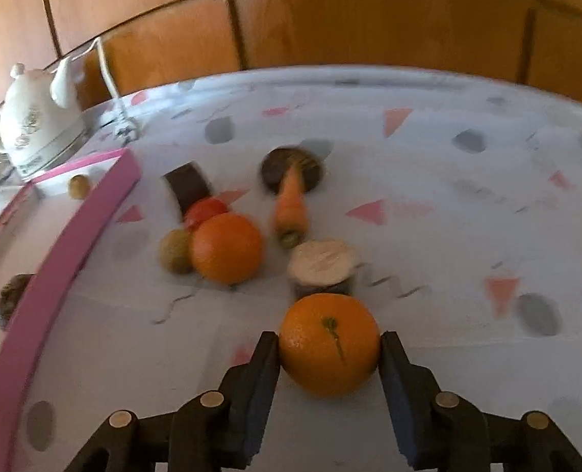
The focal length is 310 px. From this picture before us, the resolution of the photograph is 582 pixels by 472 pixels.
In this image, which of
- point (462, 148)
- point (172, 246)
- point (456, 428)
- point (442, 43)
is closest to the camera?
point (456, 428)

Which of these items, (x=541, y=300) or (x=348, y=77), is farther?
(x=348, y=77)

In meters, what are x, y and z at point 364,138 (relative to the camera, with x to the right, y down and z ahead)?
(0.062, -0.085, 0.257)

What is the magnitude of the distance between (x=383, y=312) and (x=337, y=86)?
303 mm

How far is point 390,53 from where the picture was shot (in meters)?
0.343

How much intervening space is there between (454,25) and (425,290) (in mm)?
355

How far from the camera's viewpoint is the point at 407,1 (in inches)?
11.32

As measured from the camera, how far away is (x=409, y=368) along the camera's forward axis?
0.088 metres

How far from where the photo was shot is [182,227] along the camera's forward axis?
211 mm

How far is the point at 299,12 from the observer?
13.07 inches

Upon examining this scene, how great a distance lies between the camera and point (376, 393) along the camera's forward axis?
4.53 inches

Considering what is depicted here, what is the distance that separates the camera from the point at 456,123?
236mm

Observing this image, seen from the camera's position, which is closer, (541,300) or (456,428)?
(456,428)

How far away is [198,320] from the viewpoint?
0.505 feet

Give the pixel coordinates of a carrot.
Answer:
[291,206]

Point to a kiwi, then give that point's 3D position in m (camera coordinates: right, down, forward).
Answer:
[175,251], at (-0.066, 0.008, 0.169)

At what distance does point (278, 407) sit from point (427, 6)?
43.0 centimetres

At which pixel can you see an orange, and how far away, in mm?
[329, 345], 97 mm

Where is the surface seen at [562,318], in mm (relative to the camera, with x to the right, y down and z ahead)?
(143, 42, 116)

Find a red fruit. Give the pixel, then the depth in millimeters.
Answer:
(205, 209), 188 millimeters

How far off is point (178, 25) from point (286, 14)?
16.2 cm
